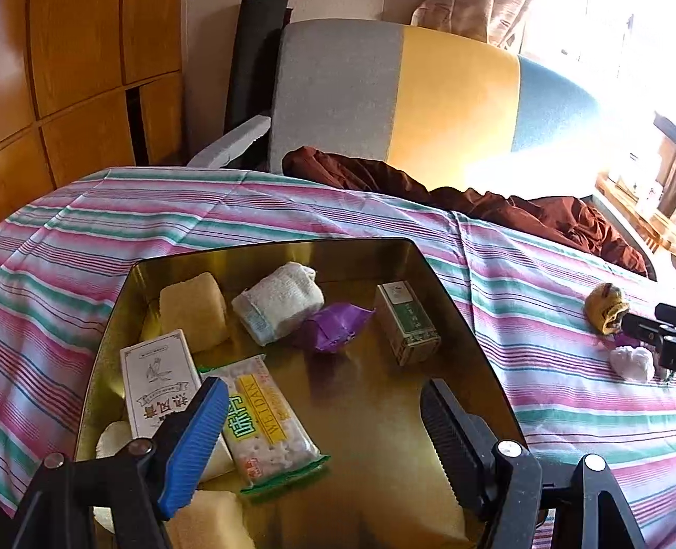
Query: For this image, determine the depth of pixel 340,227.
a) 46.5 in
b) 78.7 in
c) 16.2 in
d) 27.5 in
Result: c) 16.2 in
Query: Which is closer to where the photo was taken from, pixel 186,483 or pixel 391,120?
a) pixel 391,120
b) pixel 186,483
Result: b) pixel 186,483
Query: Looking at this photo, would you say pixel 326,64 is nearer to the camera than pixel 474,540?
a) No
b) Yes
Result: a) No
Query: Which is farther from the spot the photo was taken from, pixel 287,266 or pixel 225,531?
a) pixel 287,266
b) pixel 225,531
Result: a) pixel 287,266
Query: How far is it from pixel 340,227 over to pixel 186,483?
a) 14.5 in
b) 29.9 in
Result: a) 14.5 in
Query: Give an estimate of the distance between pixel 287,266 and pixel 391,120.
a) 45.3 in
b) 20.8 in
c) 30.7 in
d) 14.1 in
Result: c) 30.7 in
